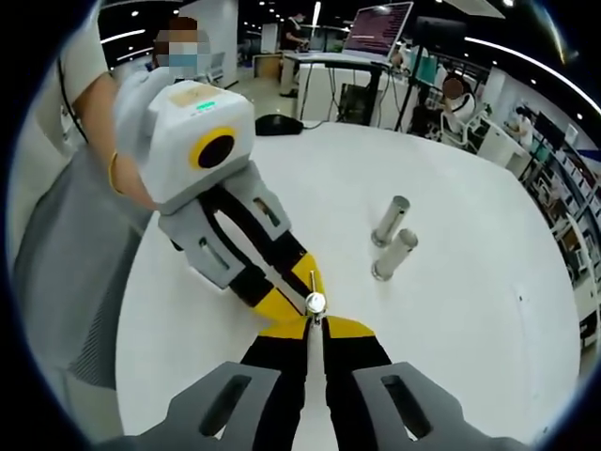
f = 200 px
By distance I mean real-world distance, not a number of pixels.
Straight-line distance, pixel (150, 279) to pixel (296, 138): 35.3 cm.
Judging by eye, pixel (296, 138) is 37.5 cm from the camera.
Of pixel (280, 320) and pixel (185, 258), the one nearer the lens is pixel (280, 320).
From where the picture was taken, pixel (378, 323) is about 17.1 cm away.
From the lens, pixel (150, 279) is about 17.3 cm away.
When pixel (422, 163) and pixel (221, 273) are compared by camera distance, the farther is pixel (422, 163).
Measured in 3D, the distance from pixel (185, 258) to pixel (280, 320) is 14.6 cm.
